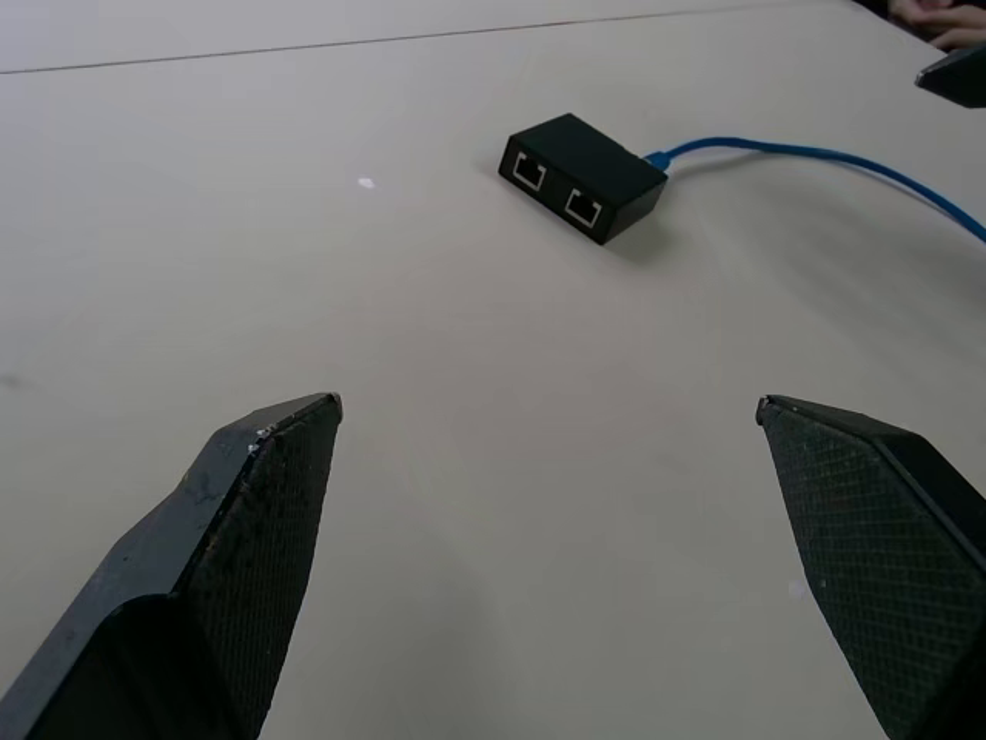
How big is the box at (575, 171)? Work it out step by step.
Physical size ≈ 6.4 cm
Opposite edges: (518, 133), (643, 217)
Size in the image = √((643 - 518)² + (217 - 133)²) = 151 px
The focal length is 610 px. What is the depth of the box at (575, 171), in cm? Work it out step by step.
Distance from the camera = focal length × physical size / size in the image = 610 × 6.4 / 151 = 25.9 cm
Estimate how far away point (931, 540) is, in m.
0.061
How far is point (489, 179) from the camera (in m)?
0.256
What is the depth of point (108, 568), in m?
0.060
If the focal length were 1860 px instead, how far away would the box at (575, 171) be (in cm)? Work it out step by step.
Distance from the camera = focal length × physical size / size in the image = 1860 × 6.4 / 151 = 78.8 cm
